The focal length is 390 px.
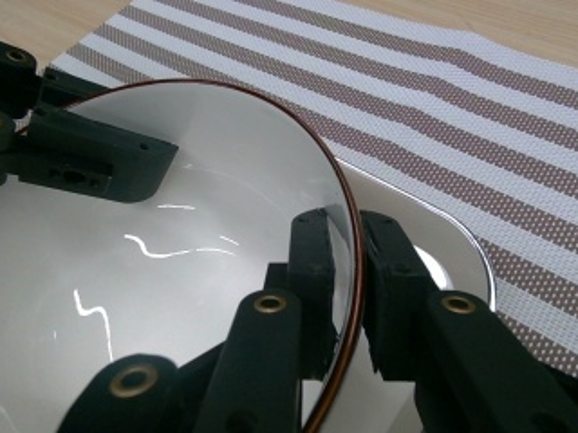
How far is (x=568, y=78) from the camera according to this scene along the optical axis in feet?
0.578

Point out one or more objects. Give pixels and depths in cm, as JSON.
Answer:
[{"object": "plate", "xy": [445, 244], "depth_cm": 13.5}, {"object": "bowl", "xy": [152, 271], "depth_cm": 14.6}]

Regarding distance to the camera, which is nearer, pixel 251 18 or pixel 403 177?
pixel 403 177

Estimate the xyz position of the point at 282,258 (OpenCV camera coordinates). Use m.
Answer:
(-0.002, 0.014, 0.134)

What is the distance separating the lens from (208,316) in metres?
0.138

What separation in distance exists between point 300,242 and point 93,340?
0.316 ft

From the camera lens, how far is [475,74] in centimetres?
18.7

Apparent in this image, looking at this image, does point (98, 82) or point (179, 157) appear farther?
point (98, 82)

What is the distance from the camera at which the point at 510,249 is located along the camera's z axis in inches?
5.55

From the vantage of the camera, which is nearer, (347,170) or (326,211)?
(326,211)

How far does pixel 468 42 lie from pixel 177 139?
16.6cm

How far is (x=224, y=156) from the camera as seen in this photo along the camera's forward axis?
119 mm

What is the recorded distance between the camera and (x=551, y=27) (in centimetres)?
19.6

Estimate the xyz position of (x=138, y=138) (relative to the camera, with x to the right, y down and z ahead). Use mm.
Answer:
(-38, -20, 102)

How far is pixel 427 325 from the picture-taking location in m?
0.065

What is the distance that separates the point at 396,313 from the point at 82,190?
0.265 feet

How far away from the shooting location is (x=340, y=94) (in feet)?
0.647

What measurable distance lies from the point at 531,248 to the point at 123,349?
0.493 feet
